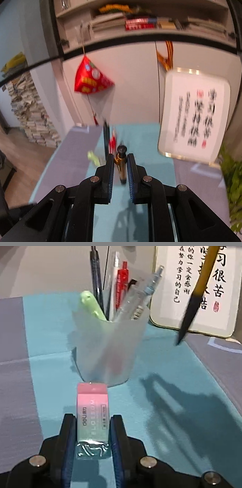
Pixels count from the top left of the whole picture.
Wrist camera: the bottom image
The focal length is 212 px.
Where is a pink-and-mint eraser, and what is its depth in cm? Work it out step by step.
Location: (92, 419)
Endpoints: (93, 383), (93, 456)
Apparent size = 456 - 383 = 73 px
Real size ≈ 4.6 cm
Depth = focal length · real size / apparent size = 212 · 4.6 / 73 = 13.4 cm
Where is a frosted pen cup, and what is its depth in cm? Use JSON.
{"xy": [111, 346], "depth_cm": 20.7}
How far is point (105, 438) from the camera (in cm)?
11.8
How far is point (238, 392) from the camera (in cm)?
26.8
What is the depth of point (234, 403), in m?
0.252
